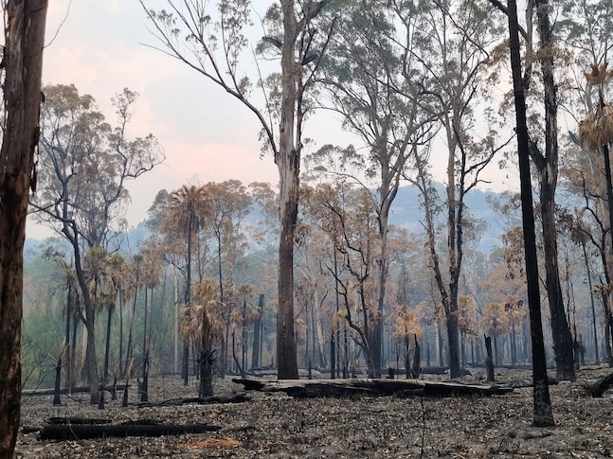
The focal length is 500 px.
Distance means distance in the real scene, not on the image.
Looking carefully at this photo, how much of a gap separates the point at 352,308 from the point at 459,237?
22057mm

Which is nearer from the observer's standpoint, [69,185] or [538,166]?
[538,166]

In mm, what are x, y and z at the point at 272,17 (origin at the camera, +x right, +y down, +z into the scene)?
(-1512, -9595, 22954)

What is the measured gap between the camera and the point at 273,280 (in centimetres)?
6838

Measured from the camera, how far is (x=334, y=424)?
403 inches

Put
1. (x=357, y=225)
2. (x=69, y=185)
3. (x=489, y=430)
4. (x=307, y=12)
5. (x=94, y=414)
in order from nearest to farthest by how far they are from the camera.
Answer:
(x=489, y=430), (x=94, y=414), (x=307, y=12), (x=357, y=225), (x=69, y=185)

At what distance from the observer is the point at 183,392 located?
95.0 ft

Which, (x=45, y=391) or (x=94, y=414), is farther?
(x=45, y=391)

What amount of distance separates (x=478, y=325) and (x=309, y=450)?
65.3 m

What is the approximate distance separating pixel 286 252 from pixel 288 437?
11.9m

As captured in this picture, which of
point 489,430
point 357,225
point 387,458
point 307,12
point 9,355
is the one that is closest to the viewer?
point 9,355

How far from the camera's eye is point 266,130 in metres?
21.3

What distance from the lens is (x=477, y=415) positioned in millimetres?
10450

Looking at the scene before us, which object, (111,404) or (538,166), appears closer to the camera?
(538,166)

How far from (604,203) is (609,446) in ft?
110

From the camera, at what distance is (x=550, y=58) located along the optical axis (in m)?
17.9

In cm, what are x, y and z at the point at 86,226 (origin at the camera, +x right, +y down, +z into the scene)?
(-1973, -26, 4704)

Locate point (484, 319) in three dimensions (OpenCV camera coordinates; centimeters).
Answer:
(1969, 994, 5439)

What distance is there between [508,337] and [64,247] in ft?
235

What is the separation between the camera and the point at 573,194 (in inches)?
1768

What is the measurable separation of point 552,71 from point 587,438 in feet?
51.3

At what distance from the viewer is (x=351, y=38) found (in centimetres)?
3231

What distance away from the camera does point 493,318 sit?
54.0 meters
